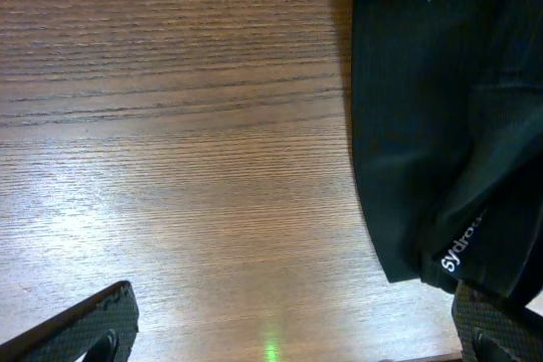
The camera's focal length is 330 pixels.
[request] how much sideways and how much vertical for the gripper to target the garment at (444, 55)
[reply] Needs 6.6 centimetres to the right and 5.9 centimetres up to point at the garment.
[request] The garment — how far ahead of the fingertips along the approach axis?
[reply] I'd say 8.2 centimetres.
